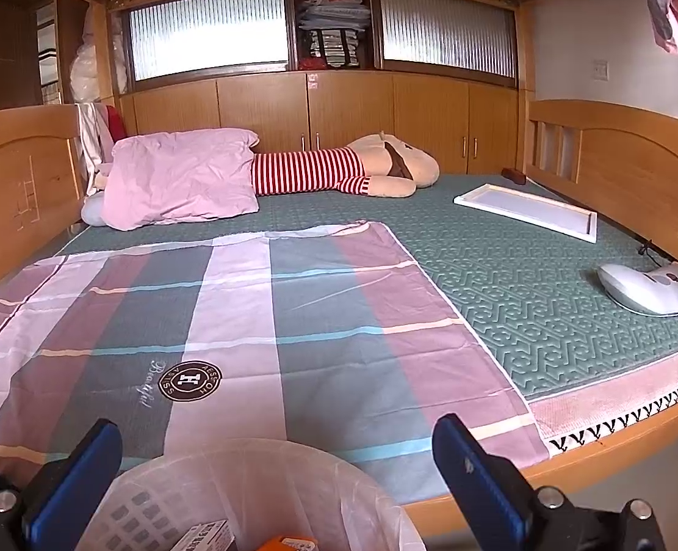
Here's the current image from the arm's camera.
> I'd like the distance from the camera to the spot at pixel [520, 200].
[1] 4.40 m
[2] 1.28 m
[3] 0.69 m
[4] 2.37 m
[2]
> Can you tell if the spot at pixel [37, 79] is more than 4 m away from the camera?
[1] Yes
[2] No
[2]
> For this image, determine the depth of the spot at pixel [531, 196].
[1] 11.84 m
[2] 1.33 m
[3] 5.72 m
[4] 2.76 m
[2]
